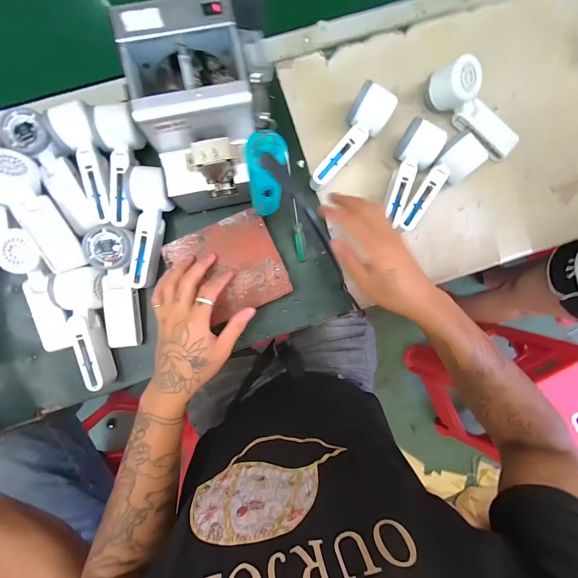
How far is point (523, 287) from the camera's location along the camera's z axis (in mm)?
732

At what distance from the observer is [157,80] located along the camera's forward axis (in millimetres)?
344

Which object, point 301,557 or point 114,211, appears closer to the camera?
point 301,557

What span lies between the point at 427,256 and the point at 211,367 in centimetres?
36.2

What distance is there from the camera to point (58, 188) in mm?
405

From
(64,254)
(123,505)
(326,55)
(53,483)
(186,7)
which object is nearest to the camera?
(186,7)

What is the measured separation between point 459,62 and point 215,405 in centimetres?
68.6

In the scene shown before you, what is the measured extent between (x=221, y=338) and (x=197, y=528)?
0.182 metres

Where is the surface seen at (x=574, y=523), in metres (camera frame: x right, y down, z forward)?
(0.250, 0.205, 0.251)

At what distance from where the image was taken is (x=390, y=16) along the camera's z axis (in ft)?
1.522

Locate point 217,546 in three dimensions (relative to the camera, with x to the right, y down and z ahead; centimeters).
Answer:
(-5.6, 20.1, 22.4)

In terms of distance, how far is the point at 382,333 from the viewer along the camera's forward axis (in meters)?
1.250

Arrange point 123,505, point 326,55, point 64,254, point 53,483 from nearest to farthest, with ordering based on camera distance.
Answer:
point 123,505 < point 64,254 < point 326,55 < point 53,483

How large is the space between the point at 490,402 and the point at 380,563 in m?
0.242

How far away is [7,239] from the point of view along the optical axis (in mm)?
363

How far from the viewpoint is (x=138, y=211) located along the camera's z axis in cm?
39.8

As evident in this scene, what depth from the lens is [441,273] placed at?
0.455m

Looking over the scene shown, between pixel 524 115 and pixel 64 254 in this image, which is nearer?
pixel 64 254

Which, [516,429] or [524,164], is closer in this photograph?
[516,429]

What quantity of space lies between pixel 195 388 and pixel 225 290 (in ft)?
0.432

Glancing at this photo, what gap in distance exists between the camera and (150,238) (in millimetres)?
394

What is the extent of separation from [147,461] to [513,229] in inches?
24.04

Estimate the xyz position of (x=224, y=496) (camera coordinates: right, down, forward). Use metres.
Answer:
(-0.060, 0.194, 0.269)
